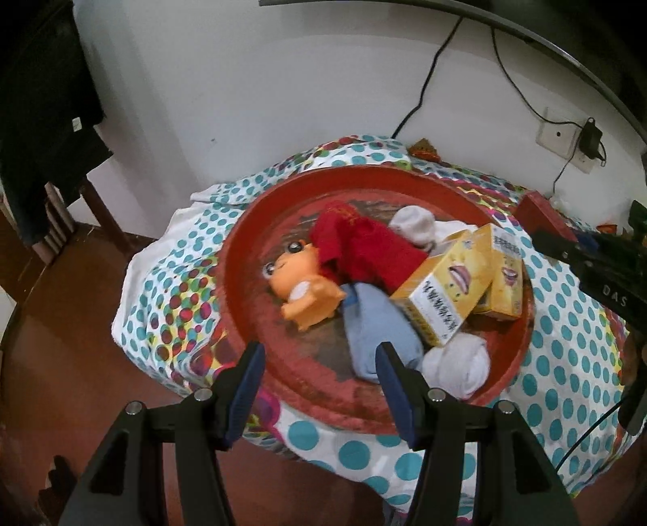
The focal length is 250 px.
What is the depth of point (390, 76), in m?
0.32
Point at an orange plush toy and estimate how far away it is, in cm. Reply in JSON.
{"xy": [313, 298], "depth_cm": 18.5}
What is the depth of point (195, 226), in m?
0.54
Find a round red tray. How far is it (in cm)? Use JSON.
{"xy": [308, 371], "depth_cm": 19.5}
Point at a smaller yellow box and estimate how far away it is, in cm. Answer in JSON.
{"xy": [502, 300], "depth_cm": 17.5}
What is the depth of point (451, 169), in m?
0.39
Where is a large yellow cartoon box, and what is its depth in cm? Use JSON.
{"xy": [448, 285], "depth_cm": 16.8}
